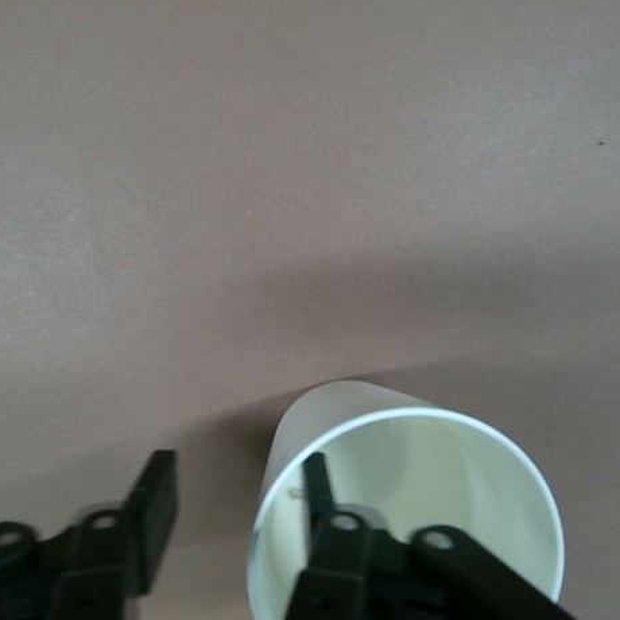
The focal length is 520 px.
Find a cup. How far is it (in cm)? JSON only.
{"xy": [414, 464], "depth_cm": 19.9}
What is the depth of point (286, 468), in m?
0.120
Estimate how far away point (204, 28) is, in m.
0.195
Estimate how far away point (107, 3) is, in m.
0.193
